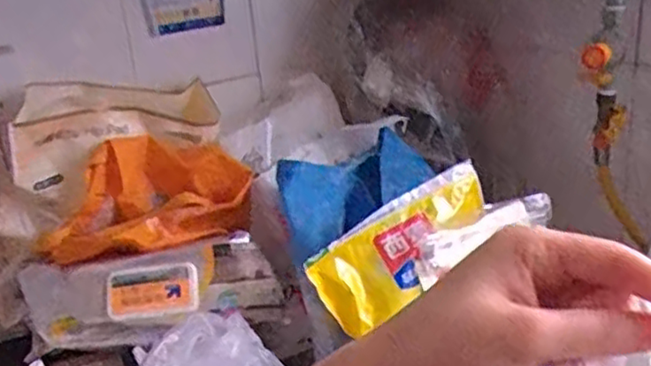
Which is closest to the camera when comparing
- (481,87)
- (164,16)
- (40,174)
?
(40,174)

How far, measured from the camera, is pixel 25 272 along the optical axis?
721mm

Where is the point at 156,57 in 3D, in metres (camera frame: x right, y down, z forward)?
(-0.265, -0.196, 1.074)

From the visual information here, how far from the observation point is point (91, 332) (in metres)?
0.726

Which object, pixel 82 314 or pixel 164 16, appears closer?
pixel 82 314

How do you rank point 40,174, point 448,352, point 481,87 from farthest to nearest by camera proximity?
point 481,87 > point 40,174 > point 448,352

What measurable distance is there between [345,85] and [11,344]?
59.1cm

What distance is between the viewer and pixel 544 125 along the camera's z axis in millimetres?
1003

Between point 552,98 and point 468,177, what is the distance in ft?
0.900

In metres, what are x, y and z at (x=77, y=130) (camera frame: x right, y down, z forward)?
(-0.261, -0.055, 0.722)

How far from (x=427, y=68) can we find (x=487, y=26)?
3.98 inches

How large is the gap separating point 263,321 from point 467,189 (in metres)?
0.277

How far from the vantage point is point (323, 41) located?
3.472 feet

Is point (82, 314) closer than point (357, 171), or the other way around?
point (82, 314)

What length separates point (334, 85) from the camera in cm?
107.2

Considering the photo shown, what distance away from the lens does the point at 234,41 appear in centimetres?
95.3

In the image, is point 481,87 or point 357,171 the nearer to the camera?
point 357,171

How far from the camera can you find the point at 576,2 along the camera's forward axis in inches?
36.36

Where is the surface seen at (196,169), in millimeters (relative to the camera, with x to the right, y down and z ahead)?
(-153, -16, 817)

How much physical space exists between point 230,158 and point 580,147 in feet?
1.652

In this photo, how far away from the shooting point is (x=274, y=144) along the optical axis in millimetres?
871

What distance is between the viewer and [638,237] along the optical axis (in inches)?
39.57

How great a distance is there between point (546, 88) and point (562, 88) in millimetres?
23
